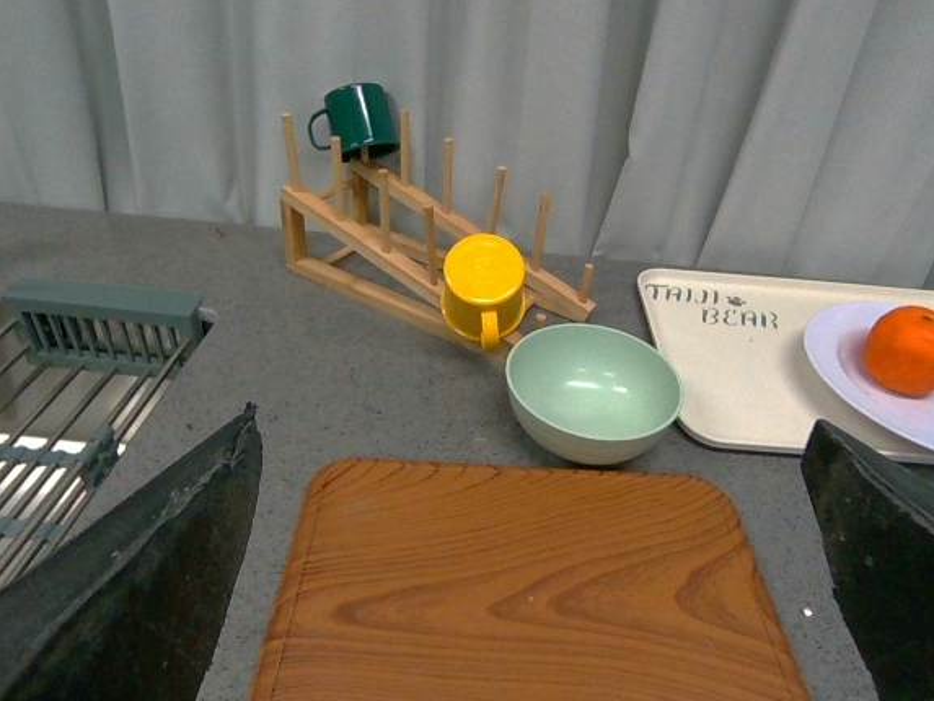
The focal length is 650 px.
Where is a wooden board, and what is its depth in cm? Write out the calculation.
Pixel: (440, 579)
Opposite edges: (282, 580), (762, 580)
Span in pixels = 762 - 282 = 480 px
Real span ≈ 30.1 cm
Depth = focal length × real span / span in pixels = 650 × 30.1 / 480 = 40.8 cm
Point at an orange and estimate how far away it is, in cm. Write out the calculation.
Pixel: (915, 346)
Opposite edges: (900, 391), (927, 308)
Span in pixels = √((927 - 900)² + (391 - 308)²) = 87 px
Real span ≈ 7.8 cm
Depth = focal length × real span / span in pixels = 650 × 7.8 / 87 = 58.3 cm
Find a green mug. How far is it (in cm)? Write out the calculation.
Pixel: (357, 110)
Opposite edges: (340, 88), (357, 153)
Span in pixels = √((357 - 340)² + (153 - 88)²) = 67 px
Real span ≈ 6.8 cm
Depth = focal length × real span / span in pixels = 650 × 6.8 / 67 = 66.0 cm
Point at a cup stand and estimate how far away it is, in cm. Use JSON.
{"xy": [408, 260], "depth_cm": 63.1}
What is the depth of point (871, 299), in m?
0.74
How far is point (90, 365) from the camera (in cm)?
65.3
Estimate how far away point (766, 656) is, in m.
0.37
